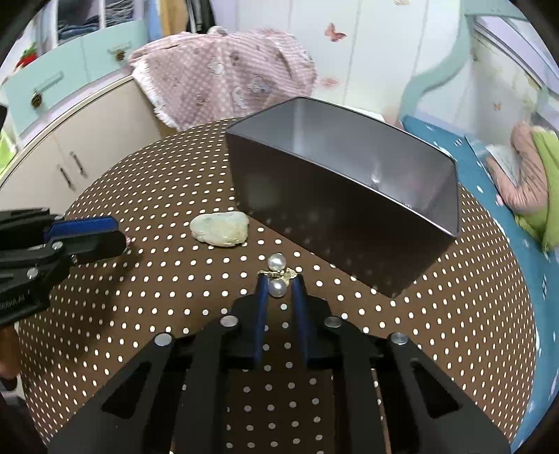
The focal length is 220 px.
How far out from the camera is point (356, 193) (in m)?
0.093

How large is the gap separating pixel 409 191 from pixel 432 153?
0.044 m

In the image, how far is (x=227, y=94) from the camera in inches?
24.31

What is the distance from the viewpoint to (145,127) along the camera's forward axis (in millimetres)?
776

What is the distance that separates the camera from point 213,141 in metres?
0.243

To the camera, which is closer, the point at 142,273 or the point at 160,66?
the point at 142,273

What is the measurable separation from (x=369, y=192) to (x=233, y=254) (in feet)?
0.319

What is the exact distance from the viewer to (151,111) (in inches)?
30.25

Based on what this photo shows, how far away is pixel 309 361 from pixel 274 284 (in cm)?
6.4

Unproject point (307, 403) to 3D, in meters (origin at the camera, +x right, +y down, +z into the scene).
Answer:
(0.015, 0.094, 0.086)

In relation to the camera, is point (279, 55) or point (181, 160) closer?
point (181, 160)

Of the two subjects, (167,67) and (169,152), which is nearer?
(169,152)

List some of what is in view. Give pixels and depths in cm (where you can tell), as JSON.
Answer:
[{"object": "open grey metal box", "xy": [332, 210], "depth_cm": 10.9}, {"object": "pale jade-like pendant", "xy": [220, 229], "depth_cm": 14.8}, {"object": "cream cabinet", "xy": [70, 147]}, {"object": "teal bed", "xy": [543, 297]}]

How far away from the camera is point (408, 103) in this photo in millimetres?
1021

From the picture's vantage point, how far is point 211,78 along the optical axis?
58.2 cm

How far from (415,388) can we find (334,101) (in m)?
1.494

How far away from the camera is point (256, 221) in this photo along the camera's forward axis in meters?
0.164

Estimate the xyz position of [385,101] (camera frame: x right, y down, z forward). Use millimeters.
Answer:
(681, -812, 1089)
